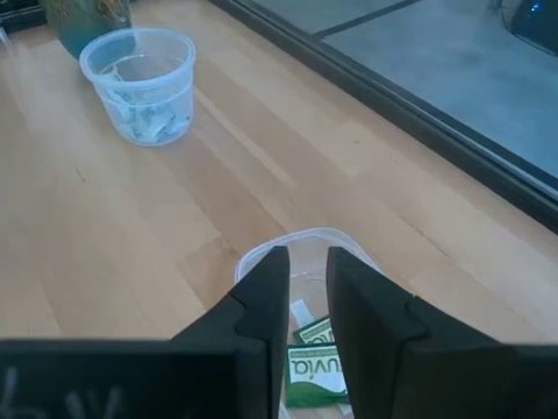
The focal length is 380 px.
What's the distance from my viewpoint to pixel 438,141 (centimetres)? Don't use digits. forty-one centimetres
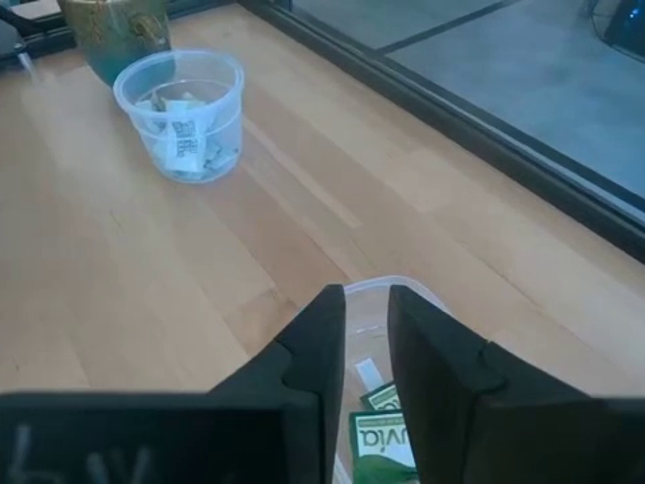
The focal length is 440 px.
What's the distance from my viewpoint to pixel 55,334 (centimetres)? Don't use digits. thirty-one centimetres
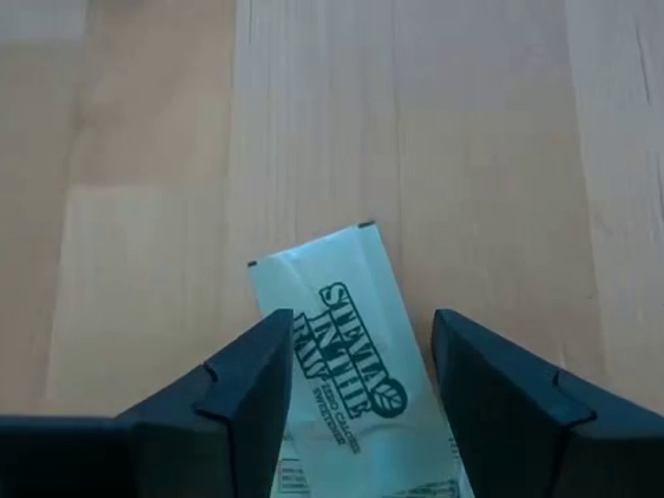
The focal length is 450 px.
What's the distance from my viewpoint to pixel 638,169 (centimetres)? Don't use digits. twelve centimetres
